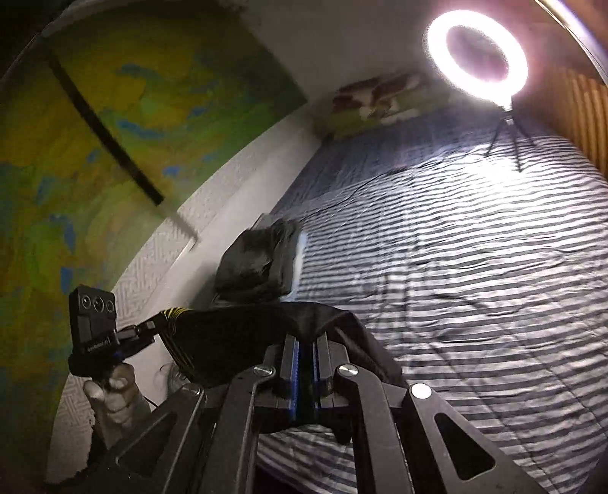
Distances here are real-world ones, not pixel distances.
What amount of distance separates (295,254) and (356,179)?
1.425ft

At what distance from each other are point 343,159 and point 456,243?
2.959 ft

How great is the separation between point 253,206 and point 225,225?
0.665 ft

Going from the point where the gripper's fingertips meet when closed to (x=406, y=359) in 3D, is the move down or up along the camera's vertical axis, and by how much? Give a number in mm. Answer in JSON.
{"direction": "down", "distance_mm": 117}

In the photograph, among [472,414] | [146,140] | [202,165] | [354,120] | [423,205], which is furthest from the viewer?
[354,120]

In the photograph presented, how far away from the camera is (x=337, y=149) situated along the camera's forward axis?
1.37 meters

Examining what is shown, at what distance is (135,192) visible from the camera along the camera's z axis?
26.13 inches

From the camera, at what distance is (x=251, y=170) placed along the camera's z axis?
110.8 centimetres

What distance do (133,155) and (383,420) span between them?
1003 millimetres

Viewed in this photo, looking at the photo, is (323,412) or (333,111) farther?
(333,111)

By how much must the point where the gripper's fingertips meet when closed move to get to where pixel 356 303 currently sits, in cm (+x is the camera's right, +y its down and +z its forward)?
(10.2, 4.7, 34.1)

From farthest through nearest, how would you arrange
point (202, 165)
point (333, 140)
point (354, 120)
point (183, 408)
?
point (333, 140) > point (354, 120) > point (202, 165) > point (183, 408)

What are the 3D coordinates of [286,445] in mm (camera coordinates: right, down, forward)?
(-34, 326, 325)

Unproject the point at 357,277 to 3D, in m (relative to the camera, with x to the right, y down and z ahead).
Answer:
(0.114, 0.034, 0.516)

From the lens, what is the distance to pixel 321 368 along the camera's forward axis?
81mm

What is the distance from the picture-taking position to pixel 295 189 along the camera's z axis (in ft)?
4.10

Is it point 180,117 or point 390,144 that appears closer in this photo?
point 180,117

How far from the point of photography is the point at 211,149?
929mm

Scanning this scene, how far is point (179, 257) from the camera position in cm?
81.1

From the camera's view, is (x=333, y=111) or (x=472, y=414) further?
(x=333, y=111)

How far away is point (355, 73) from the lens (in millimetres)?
1286

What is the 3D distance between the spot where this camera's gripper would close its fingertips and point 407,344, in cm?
28.7

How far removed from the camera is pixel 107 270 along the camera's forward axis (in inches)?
22.83

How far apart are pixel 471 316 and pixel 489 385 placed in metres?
0.12

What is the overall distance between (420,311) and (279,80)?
5.734 ft

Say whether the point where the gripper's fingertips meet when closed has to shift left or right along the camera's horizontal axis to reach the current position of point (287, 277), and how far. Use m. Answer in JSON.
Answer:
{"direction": "left", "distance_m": 0.049}

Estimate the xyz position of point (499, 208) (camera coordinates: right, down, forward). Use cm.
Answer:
(42.1, -11.8, 37.2)
